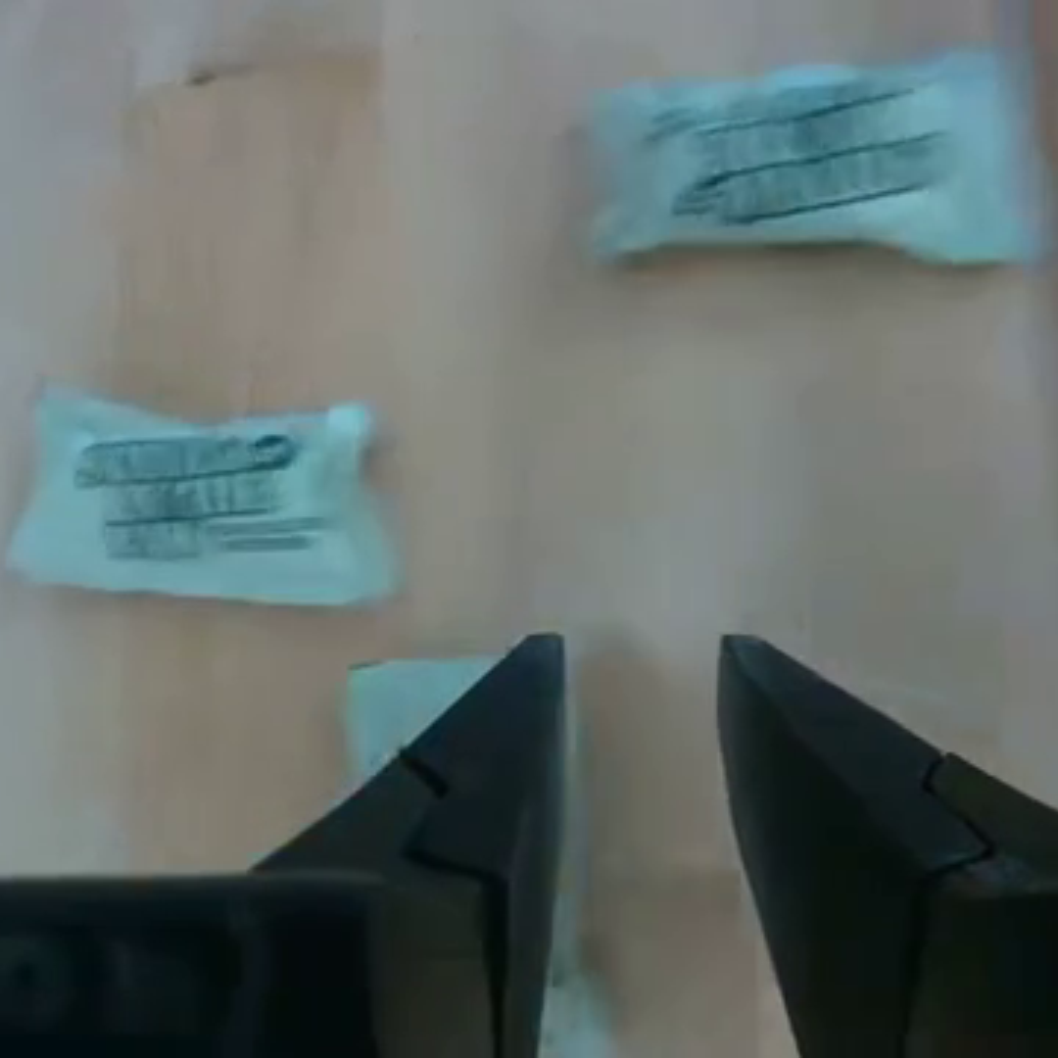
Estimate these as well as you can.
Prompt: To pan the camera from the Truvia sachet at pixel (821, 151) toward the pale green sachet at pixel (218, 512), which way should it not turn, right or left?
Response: right

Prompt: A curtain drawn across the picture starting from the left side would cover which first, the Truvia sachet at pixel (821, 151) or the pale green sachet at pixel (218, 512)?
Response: the pale green sachet

